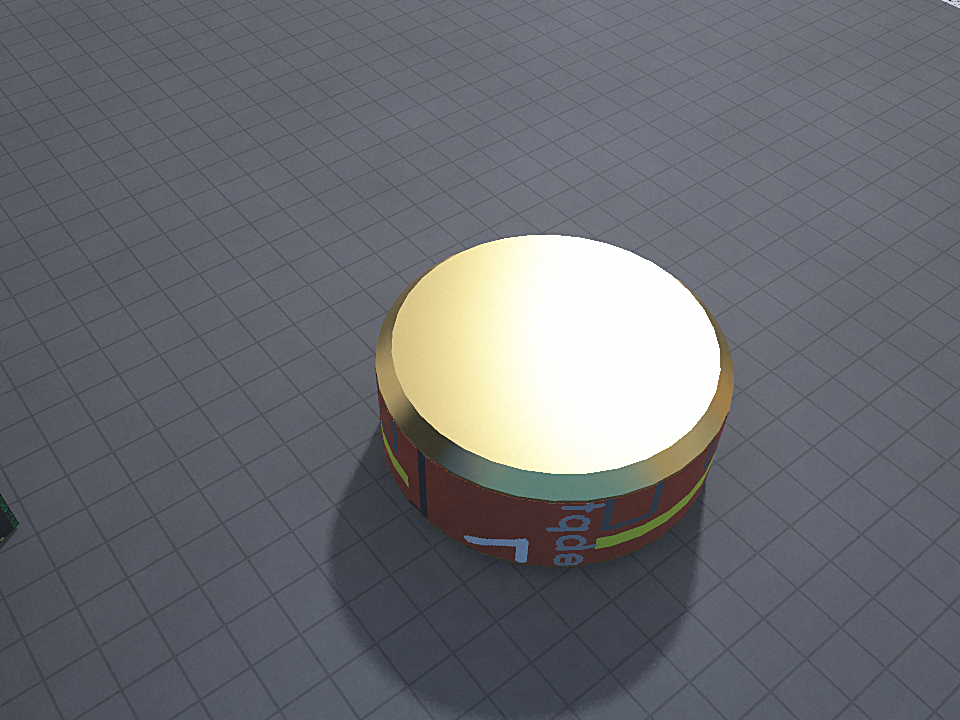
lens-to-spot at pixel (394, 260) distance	291 millimeters.
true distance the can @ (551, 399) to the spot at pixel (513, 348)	17 millimeters.
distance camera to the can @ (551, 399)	208 millimeters.
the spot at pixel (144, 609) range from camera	210 millimeters.
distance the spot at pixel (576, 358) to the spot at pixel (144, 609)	113 millimeters.
